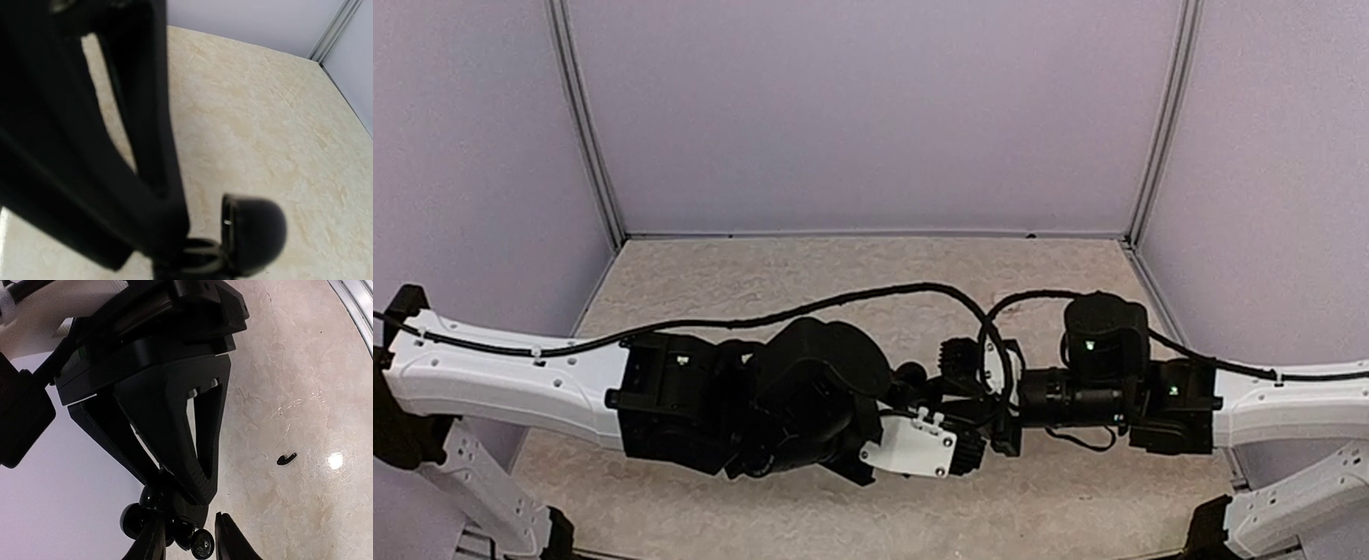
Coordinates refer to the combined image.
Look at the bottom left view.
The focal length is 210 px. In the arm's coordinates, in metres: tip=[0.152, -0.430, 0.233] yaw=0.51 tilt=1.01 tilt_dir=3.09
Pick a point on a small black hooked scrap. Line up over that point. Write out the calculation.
Small black hooked scrap: at (285, 459)
Where the gripper would land: (193, 521)
Offset right in the picture ≈ -0.063 m, after correcting for the viewing angle (in raw pixels, the point is right of the landing spot)
Offset up in the picture ≈ -0.007 m, after correcting for the viewing angle (in raw pixels, the point is above the landing spot)
Picture right, in the arm's axes = (cos(yaw), sin(yaw)) = (cos(0.51), sin(0.51)) = (0.873, 0.488)
Picture up, in the arm's axes = (-sin(yaw), cos(yaw)) = (-0.488, 0.873)
Move = offset right × picture right + offset up × picture up = -0.063 × (0.873, 0.488) + (-0.007) × (-0.488, 0.873) = (-0.052, -0.037) m
New position = tip + move = (0.152, -0.430) + (-0.052, -0.037) = (0.100, -0.467) m
Length of the move = √((-0.052)² + (-0.037)²) = 0.064 m
Lined up before moving (within 0.02 m)? 0.064 ≥ 0.02, so no
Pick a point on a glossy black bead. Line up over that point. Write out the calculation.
Glossy black bead: at (201, 545)
Where the gripper would land: (193, 521)
Offset right in the picture ≈ 0.003 m
Offset up in the picture ≈ -0.015 m
Picture right, in the arm's axes = (cos(yaw), sin(yaw)) = (cos(0.51), sin(0.51)) = (0.873, 0.488)
Picture up, in the arm's axes = (-sin(yaw), cos(yaw)) = (-0.488, 0.873)
Move = offset right × picture right + offset up × picture up = 0.003 × (0.873, 0.488) + (-0.015) × (-0.488, 0.873) = (0.010, -0.012) m
New position = tip + move = (0.152, -0.430) + (0.010, -0.012) = (0.162, -0.442) m
Length of the move = √(0.010² + (-0.012)²) = 0.016 m
Lined up before moving (within 0.02 m)? 0.016 < 0.02, so yes
